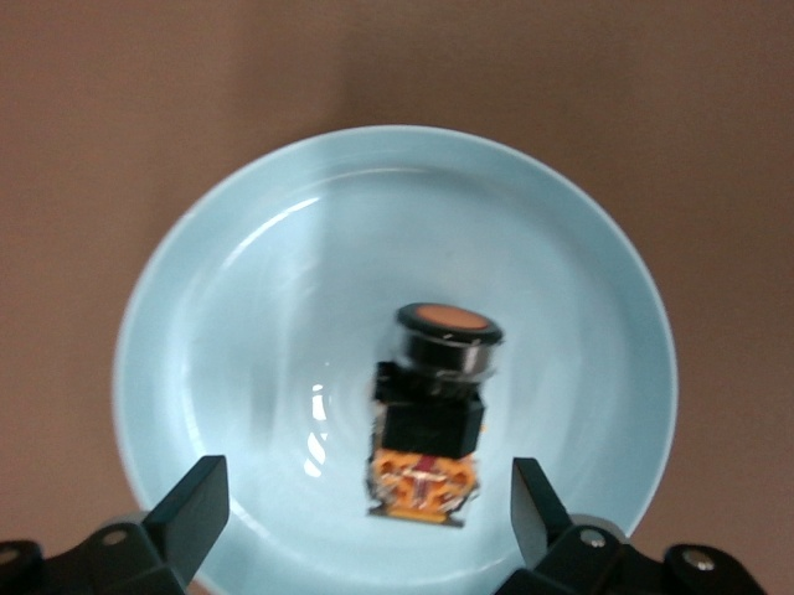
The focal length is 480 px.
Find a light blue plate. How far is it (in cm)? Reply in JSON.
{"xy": [257, 321], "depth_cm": 16.7}
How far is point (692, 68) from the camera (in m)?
0.158
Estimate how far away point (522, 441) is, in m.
0.177
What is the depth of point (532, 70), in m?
0.158
